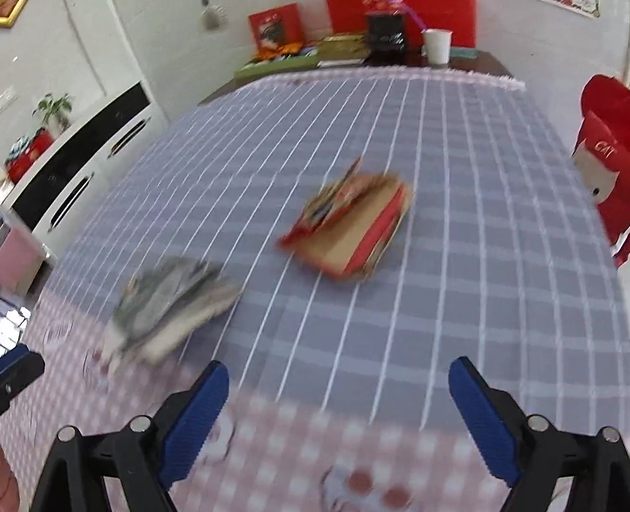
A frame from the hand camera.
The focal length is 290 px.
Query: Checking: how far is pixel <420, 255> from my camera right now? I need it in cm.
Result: 23.8 centimeters.
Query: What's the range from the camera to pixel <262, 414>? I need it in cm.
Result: 18.5 centimeters.
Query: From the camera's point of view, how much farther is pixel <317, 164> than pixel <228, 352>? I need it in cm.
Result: 13.4 centimeters.
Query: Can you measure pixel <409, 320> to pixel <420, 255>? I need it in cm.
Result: 6.2 centimeters.
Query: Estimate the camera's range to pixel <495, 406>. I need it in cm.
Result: 6.5 centimeters.
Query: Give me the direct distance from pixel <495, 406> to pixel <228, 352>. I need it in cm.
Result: 20.3 centimeters.
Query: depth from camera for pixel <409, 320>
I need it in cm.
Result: 20.5 centimeters.
